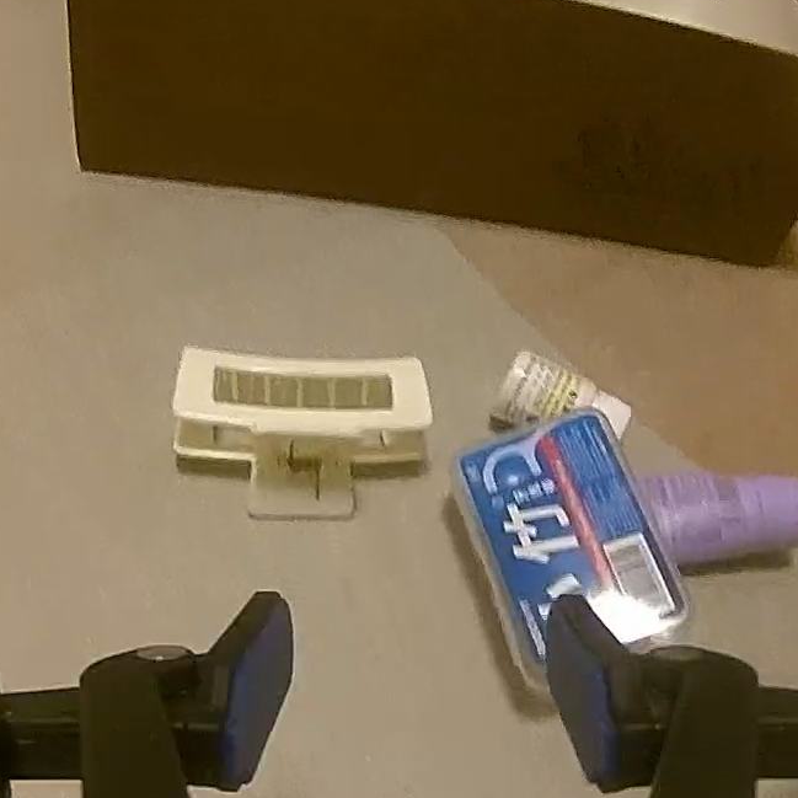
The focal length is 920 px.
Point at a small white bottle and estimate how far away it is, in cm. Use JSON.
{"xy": [541, 385], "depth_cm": 32.7}
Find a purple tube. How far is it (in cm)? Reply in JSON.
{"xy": [728, 513], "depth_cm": 30.6}
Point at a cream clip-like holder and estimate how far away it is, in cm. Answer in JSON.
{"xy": [303, 408], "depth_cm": 30.2}
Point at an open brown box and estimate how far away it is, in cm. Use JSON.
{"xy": [444, 128], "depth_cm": 37.6}
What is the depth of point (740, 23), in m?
0.480
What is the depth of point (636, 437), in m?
0.354
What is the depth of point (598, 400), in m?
0.330
